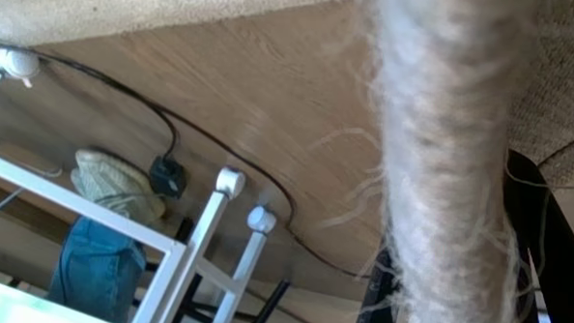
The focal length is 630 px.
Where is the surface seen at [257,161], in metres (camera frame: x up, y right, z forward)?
(-0.001, -0.041, 0.960)

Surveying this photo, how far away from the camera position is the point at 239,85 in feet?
2.482

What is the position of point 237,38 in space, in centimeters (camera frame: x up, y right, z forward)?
(12.3, -4.7, 66.1)

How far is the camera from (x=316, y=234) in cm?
116.9

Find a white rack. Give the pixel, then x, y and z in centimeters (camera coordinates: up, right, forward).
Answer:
[85,269], at (-20.7, -37.3, 127.0)

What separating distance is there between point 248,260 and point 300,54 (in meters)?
0.576

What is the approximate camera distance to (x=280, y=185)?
101.7 centimetres

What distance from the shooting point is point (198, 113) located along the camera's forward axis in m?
0.885

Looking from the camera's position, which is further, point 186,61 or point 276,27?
point 186,61

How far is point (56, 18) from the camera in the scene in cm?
78.4

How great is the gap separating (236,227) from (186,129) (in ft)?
1.133

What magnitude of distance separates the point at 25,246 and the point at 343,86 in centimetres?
151.3

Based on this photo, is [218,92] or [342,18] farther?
[218,92]

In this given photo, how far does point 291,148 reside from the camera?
87.1 cm

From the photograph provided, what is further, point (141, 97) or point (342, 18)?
point (141, 97)

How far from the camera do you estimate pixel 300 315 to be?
6.057ft

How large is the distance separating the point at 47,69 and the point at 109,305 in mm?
476

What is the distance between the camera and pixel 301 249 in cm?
130.4
